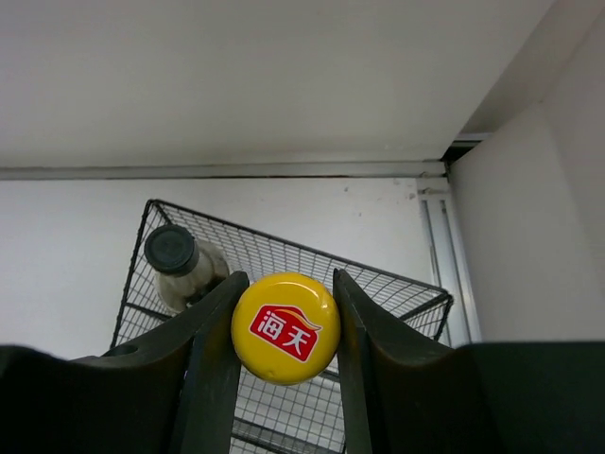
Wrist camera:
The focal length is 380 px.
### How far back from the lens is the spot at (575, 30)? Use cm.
38.7cm

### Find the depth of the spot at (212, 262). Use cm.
29.6cm

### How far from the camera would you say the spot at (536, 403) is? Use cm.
3.1cm

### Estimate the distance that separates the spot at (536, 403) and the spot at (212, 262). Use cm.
28.2cm

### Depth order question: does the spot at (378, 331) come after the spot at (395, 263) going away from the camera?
No

